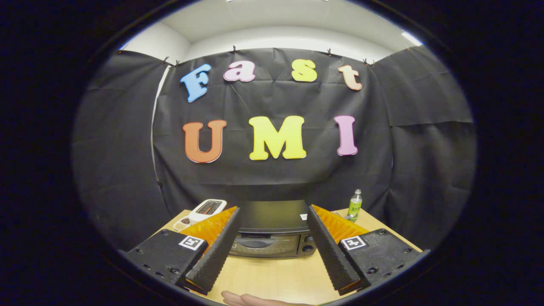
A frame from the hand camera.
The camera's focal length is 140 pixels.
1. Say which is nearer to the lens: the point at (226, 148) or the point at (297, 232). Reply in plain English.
Of the point at (226, 148) and the point at (297, 232), the shallower in depth is the point at (297, 232).
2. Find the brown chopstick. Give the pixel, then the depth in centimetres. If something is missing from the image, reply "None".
None
